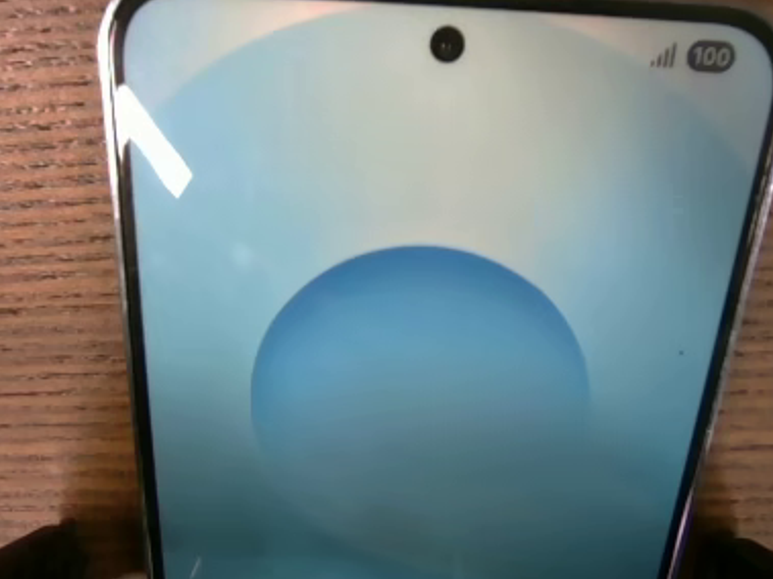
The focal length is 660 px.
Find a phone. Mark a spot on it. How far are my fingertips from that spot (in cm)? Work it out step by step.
Where the fingertips would meet: pixel (399, 568), depth ≈ 9.5 cm
Phone: pixel (441, 172), depth ≈ 7.4 cm
Ahead = object depth − fingertip depth = 7.4 − 9.5 = -2.1 cm
Right of the fingertips ≈ 0.5 cm
Down from the fingertips ≈ -5.2 cm
Total distance = √(ahead² + right² + down²) = √((-2.1)² + 0.5² + (-5.2)²) = 5.6 cm
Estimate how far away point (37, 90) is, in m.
0.077
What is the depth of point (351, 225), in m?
0.076
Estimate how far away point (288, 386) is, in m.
0.083
